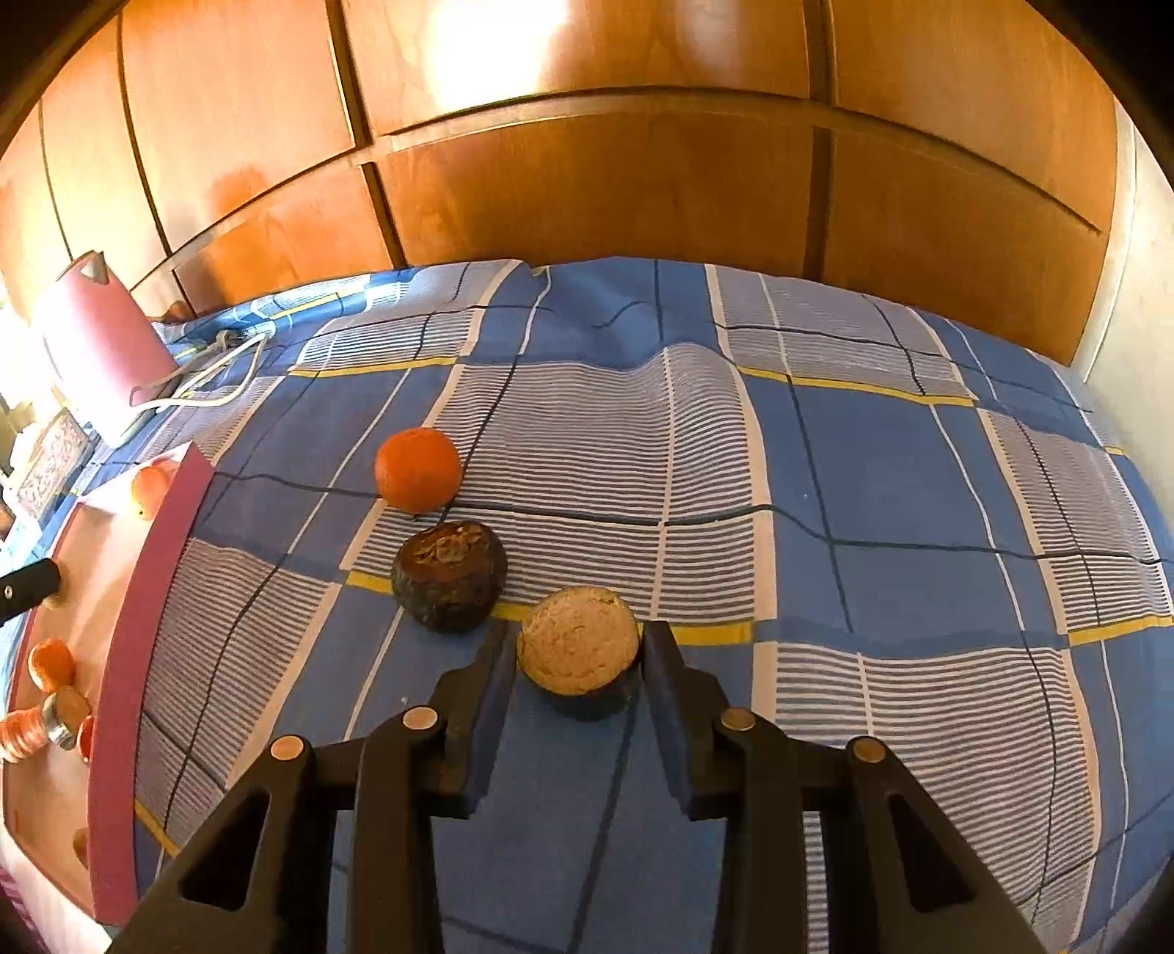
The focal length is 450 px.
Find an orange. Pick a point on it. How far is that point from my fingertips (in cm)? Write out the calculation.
Where the fingertips would meet: pixel (580, 636), depth ≈ 12.9 cm
Orange: pixel (417, 470), depth ≈ 18.0 cm
Ahead = object depth - fingertip depth = 18.0 - 12.9 = 5.1 cm
Right of the fingertips ≈ -6.8 cm
Down from the fingertips ≈ -5.3 cm
Distance = √(ahead² + right² + down²) = √(5.1² + (-6.8)² + (-5.3)²) = 10.0 cm
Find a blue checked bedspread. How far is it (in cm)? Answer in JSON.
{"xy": [881, 478], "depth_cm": 17.6}
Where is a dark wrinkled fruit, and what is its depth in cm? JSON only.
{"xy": [450, 574], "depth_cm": 14.8}
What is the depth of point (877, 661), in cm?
12.5
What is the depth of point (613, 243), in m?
0.34
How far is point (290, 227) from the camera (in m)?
0.34
